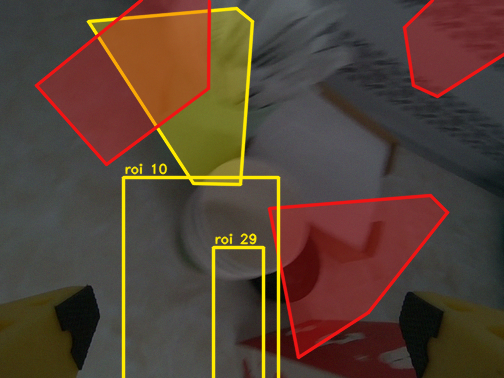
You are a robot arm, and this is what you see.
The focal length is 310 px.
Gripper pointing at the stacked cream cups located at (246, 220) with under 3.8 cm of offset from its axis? No
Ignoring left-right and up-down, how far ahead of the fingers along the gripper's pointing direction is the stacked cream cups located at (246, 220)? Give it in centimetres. 20.1 cm
